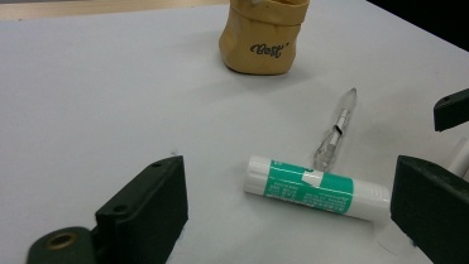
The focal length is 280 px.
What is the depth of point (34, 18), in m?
0.296
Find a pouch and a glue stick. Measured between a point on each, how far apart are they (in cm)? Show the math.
Pouch: pixel (263, 34), depth ≈ 26.3 cm
Glue stick: pixel (316, 187), depth ≈ 17.8 cm
Gap in the image plane ≈ 14.0 cm
Depth gap = 26.3 - 17.8 = 8.5 cm
Distance = √(gap in the image plane² + depth gap²) = √(14.0² + 8.5²) = 16.4 cm
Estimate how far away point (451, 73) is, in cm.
41.1
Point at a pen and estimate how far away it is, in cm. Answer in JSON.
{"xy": [335, 130], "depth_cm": 24.7}
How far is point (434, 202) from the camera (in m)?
0.078
